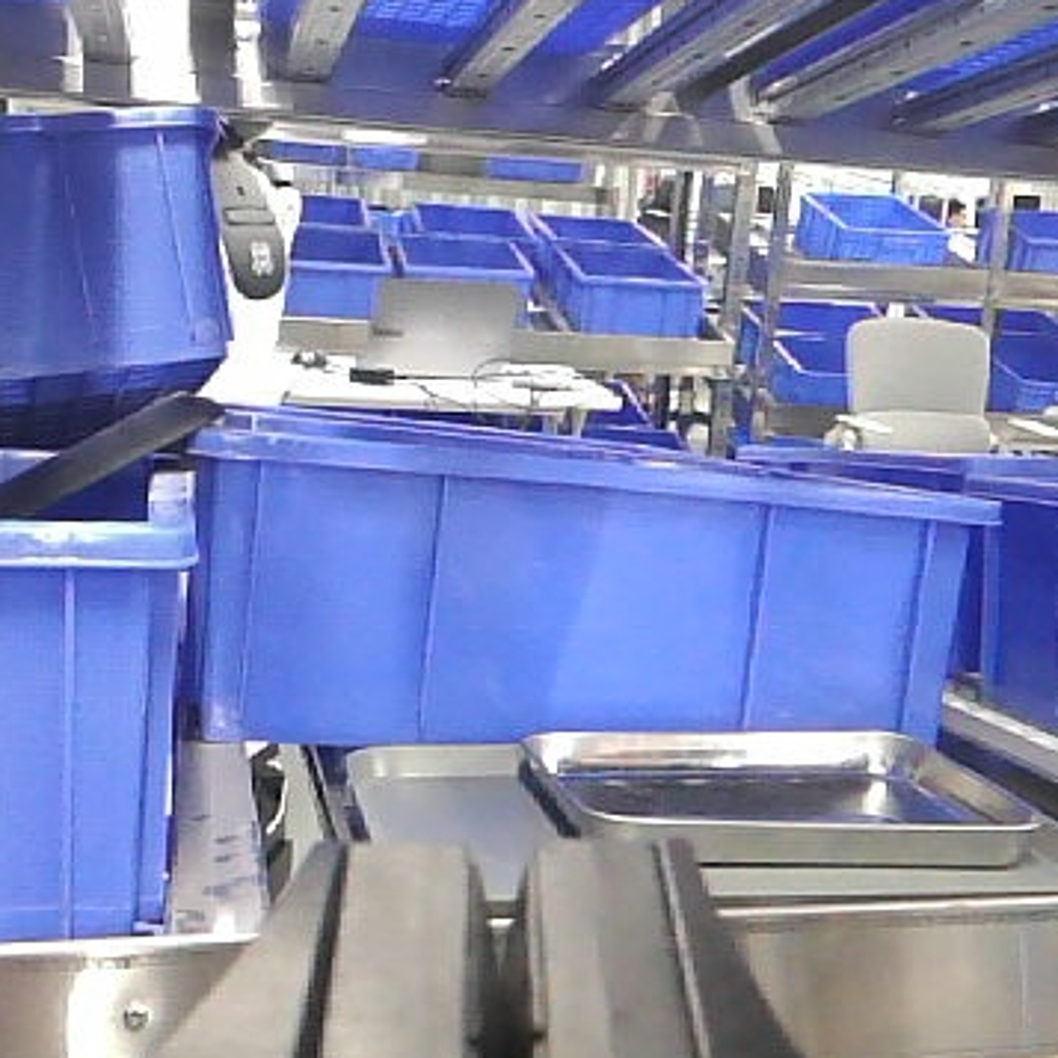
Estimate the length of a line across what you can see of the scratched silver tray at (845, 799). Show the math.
Real size: about 24.7 cm
Edge pixels: (537, 794), (1020, 802)
Size in pixels = sqrt((1020 - 537)^2 + (802 - 794)^2) = 483 px
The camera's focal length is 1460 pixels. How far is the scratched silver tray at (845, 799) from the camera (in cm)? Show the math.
Depth = focal length * real size / size in pixels = 1460 * 24.7 / 483 = 74.7 cm
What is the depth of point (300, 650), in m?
0.824
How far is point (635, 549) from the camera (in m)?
0.849
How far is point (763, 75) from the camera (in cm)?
140.4
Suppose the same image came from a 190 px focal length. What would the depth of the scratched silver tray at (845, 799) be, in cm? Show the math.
Depth = focal length * real size / size in pixels = 190 * 24.7 / 483 = 9.7 cm
